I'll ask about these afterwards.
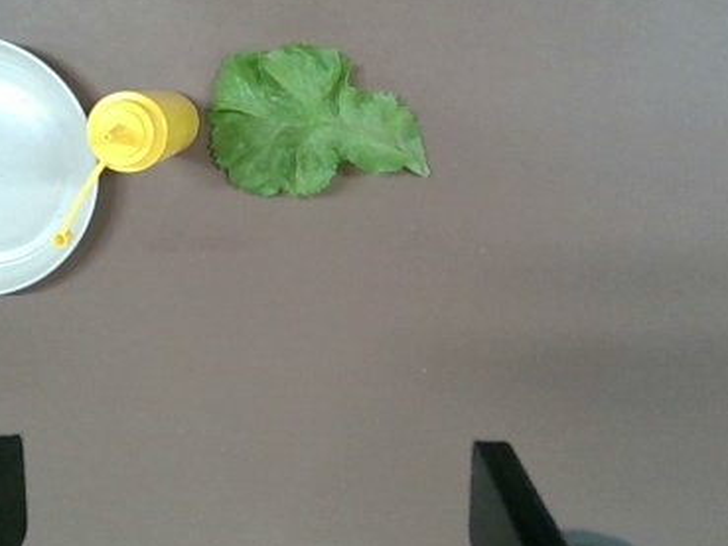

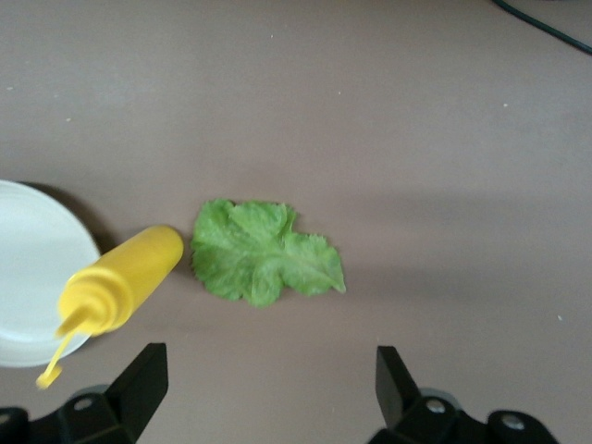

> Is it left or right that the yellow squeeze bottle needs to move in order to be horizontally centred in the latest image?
right
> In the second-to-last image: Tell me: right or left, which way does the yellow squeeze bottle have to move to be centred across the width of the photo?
right
